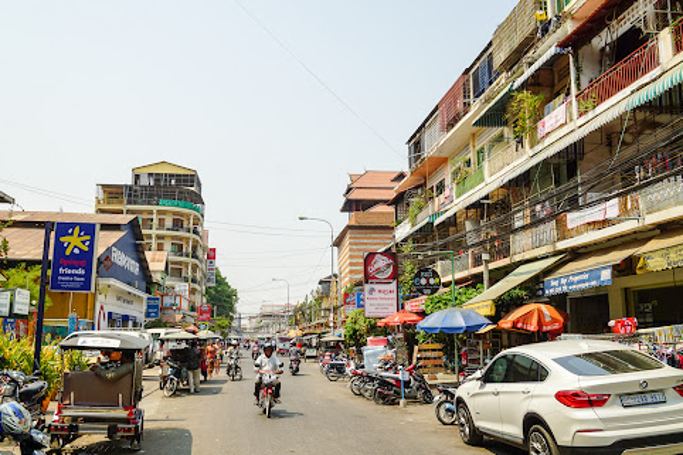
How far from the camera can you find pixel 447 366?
2166cm

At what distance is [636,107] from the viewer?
1457cm

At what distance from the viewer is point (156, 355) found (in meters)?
32.1

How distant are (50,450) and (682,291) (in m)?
15.6

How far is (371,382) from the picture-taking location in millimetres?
16755

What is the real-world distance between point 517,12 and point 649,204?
1070 centimetres

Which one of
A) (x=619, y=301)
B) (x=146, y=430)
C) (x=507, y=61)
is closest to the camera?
(x=146, y=430)

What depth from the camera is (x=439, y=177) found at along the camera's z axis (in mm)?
33076

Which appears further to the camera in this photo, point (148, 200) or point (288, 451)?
point (148, 200)

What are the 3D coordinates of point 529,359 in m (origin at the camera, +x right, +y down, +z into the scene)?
(2.50, 1.77, 7.66)

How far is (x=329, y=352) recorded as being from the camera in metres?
40.4

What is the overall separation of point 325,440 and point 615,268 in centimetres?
1091

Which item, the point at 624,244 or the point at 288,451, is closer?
the point at 288,451

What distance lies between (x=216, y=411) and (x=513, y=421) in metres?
8.58

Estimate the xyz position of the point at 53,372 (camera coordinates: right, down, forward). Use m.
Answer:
(-6.87, 3.44, 12.90)

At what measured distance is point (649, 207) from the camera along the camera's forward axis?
47.7 ft

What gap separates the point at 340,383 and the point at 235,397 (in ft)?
25.9

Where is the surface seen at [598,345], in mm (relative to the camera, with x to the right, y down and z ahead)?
(3329, 1533, 7512)

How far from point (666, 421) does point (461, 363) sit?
50.2ft

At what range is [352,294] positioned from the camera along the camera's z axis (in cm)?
4671

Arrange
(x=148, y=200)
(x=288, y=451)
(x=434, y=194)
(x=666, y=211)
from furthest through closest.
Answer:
1. (x=148, y=200)
2. (x=434, y=194)
3. (x=666, y=211)
4. (x=288, y=451)

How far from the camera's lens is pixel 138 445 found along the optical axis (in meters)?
9.00

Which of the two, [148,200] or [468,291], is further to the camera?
[148,200]
